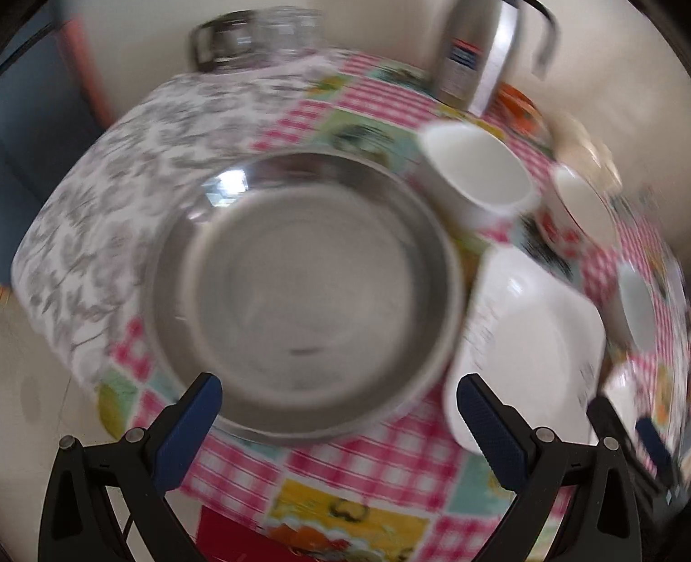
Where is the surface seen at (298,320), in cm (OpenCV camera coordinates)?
(-3.4, 2.9, 19.9)

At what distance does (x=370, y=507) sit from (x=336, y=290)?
6.45 inches

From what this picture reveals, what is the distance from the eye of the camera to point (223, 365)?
0.178 metres

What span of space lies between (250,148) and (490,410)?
1.025 ft

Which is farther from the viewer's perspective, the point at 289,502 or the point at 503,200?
the point at 503,200

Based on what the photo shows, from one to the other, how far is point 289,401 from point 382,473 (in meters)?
0.084

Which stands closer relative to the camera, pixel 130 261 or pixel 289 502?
pixel 289 502

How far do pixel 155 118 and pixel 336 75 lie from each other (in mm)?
295

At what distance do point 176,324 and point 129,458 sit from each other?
0.486 feet

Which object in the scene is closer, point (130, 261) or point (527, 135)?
point (130, 261)

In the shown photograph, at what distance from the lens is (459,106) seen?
34.5cm

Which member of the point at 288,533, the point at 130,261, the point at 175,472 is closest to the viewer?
the point at 175,472

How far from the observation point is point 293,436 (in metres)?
0.140

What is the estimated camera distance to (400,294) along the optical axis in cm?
21.4

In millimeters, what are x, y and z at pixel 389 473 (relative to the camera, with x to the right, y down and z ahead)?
(31, 132, 157)

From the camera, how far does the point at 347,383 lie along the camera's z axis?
18.3 centimetres

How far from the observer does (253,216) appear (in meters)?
0.233

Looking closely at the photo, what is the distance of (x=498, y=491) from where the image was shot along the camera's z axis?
0.151m

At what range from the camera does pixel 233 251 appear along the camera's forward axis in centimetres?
21.8

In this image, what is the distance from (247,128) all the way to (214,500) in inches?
14.79

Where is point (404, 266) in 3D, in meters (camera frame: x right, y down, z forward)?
(0.048, -0.012, 0.223)

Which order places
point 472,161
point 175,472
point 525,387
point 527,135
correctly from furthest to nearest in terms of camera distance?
point 527,135 → point 472,161 → point 525,387 → point 175,472

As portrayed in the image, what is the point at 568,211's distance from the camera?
0.648ft
